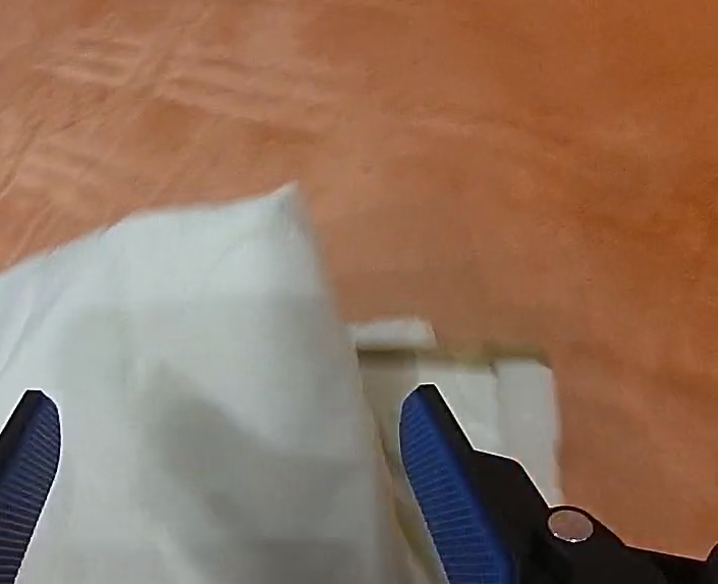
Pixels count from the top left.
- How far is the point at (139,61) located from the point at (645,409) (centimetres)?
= 37
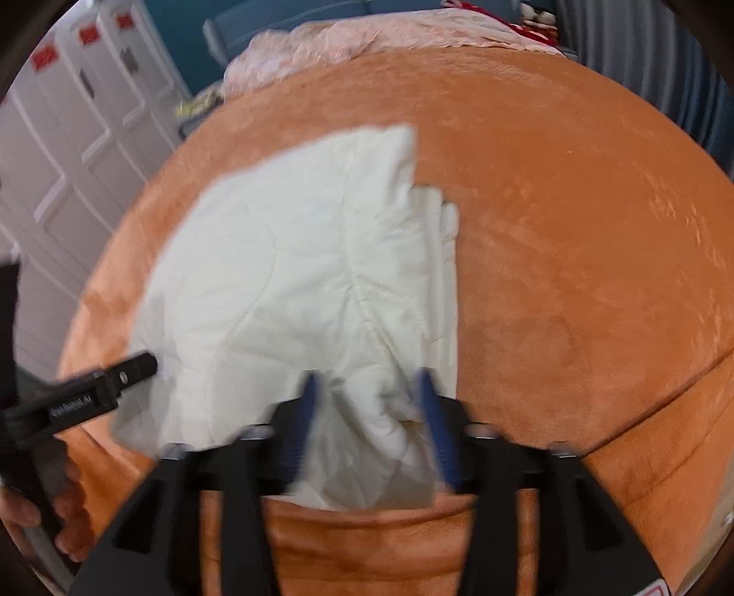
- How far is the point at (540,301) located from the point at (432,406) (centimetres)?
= 15
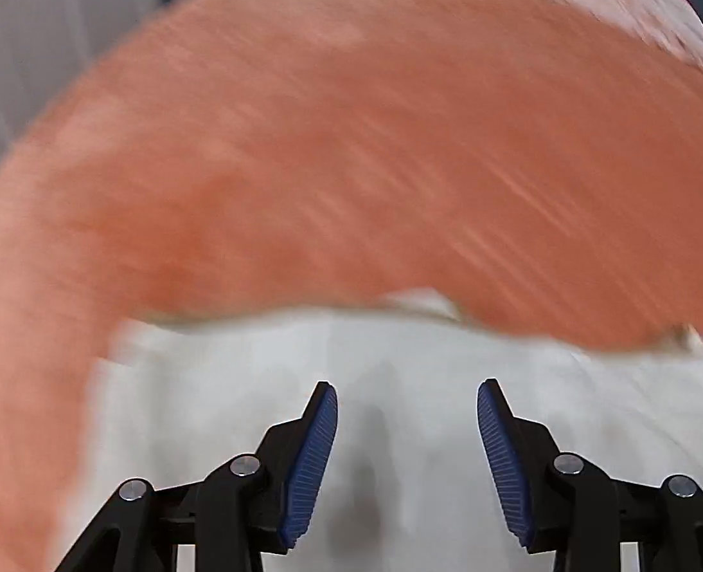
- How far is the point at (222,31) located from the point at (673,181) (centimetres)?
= 65
